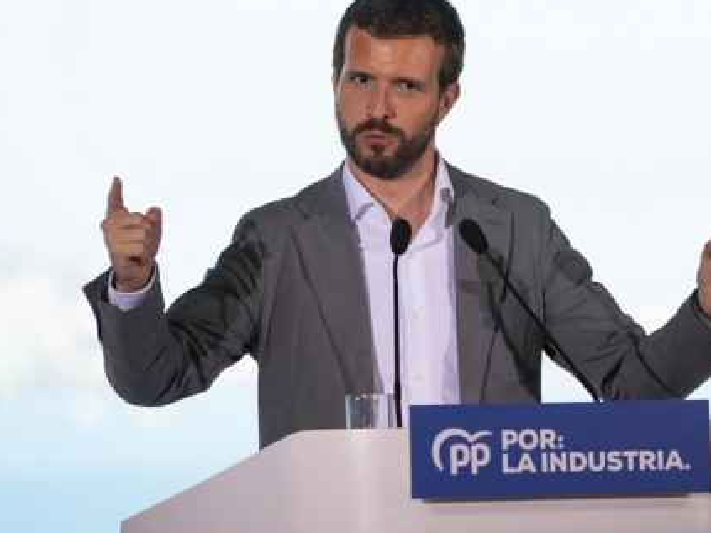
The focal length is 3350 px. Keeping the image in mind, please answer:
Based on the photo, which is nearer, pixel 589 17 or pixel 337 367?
pixel 337 367

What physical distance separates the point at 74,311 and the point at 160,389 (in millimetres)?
3892

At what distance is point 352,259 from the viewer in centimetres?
651

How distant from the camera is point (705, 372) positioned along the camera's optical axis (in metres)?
6.02

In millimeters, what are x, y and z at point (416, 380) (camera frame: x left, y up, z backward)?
(-114, -215, -6292)

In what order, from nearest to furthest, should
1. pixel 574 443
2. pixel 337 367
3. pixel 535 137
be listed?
pixel 574 443, pixel 337 367, pixel 535 137

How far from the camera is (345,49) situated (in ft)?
22.4

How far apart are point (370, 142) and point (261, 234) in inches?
11.9

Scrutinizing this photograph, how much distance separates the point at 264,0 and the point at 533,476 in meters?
5.32

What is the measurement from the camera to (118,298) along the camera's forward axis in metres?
5.64

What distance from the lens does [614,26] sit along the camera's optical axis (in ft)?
34.1

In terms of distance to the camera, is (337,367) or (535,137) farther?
(535,137)

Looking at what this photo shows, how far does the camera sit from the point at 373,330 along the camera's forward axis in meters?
6.39

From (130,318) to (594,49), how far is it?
4.89m

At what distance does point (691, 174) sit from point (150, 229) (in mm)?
5069

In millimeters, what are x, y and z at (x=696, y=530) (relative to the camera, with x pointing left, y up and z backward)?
(-514, -397, -5034)

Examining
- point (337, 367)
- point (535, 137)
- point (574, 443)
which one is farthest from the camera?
point (535, 137)

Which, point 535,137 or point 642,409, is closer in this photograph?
point 642,409

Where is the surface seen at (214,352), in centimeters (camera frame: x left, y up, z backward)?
(27, -16, -639)

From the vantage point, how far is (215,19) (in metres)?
9.97

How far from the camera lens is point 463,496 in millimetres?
4791

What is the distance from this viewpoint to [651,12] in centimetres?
1045

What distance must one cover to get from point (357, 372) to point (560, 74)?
4123 millimetres
